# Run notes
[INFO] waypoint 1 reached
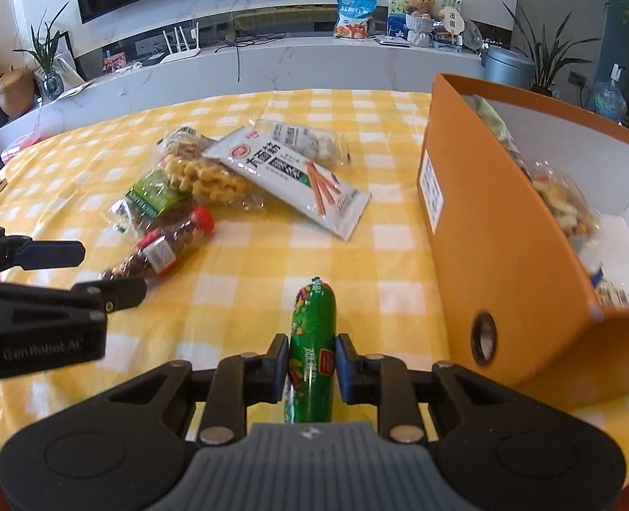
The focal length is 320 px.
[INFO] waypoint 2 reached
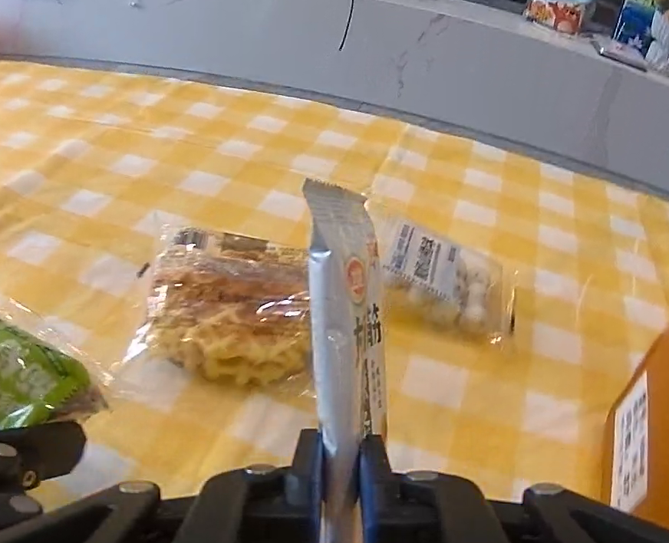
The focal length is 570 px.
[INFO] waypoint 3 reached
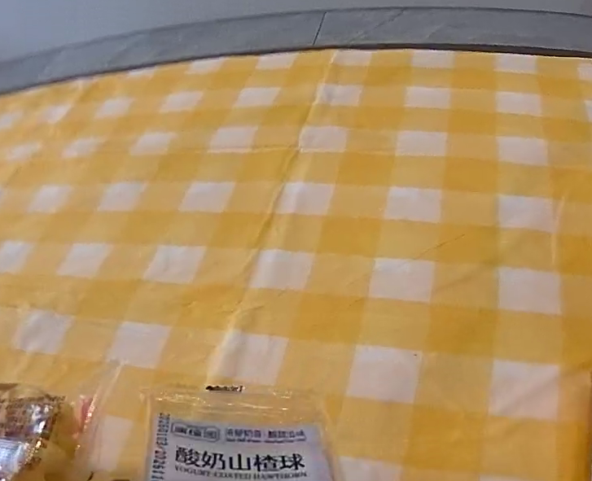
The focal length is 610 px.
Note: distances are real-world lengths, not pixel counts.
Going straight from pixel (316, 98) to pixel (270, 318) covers 195 millimetres.
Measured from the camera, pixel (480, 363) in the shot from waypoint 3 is 255 millimetres away.
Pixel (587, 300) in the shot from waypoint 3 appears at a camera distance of 268 millimetres.
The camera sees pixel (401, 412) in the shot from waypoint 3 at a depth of 246 millimetres.
